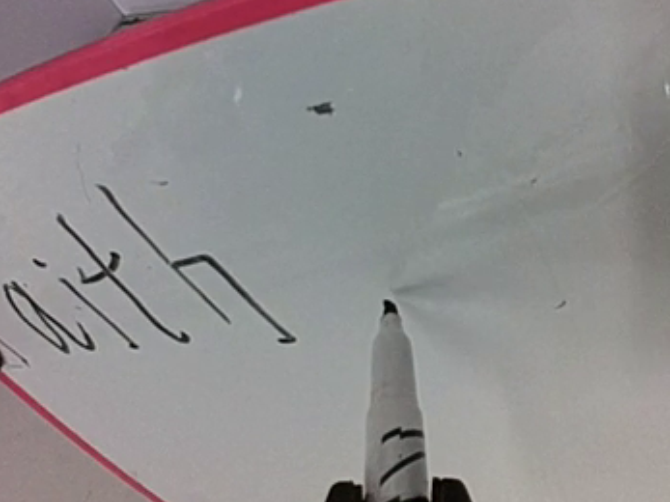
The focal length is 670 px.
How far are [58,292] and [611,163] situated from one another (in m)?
0.156

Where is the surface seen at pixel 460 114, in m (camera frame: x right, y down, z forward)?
(0.022, -0.024, 0.114)

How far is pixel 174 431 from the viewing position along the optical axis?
0.244 meters

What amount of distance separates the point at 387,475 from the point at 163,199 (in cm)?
8.5

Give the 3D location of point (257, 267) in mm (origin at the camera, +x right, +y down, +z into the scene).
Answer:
(-18, 4, 158)

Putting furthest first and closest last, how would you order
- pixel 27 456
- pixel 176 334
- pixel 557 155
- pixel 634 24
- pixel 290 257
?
pixel 27 456
pixel 176 334
pixel 290 257
pixel 557 155
pixel 634 24

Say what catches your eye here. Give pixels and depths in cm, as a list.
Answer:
- marker (389, 419): 10.5 cm

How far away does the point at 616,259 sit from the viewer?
0.437 ft

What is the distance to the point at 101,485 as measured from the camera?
1.416 feet

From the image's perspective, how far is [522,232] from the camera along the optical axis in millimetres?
132

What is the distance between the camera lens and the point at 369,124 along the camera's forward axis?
12.0 cm

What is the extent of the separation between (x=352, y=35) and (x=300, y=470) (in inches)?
7.28

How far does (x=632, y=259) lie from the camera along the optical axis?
132 mm

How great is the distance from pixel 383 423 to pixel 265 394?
106 millimetres

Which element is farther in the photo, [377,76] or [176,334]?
[176,334]

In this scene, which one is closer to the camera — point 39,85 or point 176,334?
point 39,85

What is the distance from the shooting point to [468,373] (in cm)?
17.5

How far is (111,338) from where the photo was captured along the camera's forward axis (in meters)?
0.202
